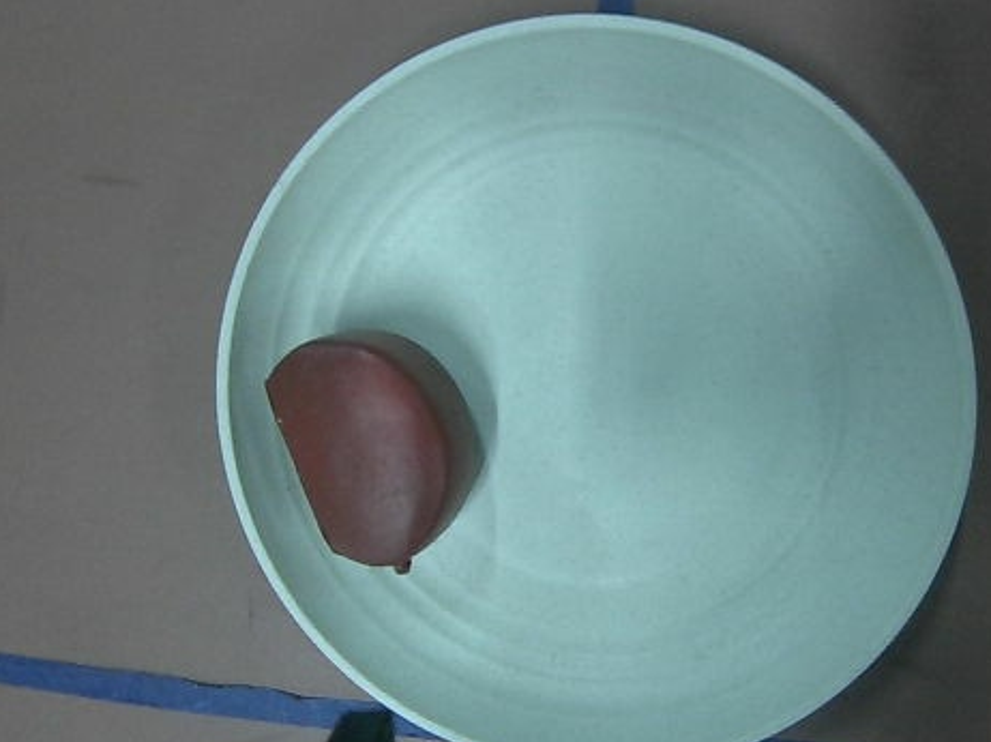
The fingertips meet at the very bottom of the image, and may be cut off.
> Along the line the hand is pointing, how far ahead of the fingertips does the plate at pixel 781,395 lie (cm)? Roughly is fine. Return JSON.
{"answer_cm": 12}
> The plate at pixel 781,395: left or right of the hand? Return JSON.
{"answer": "right"}
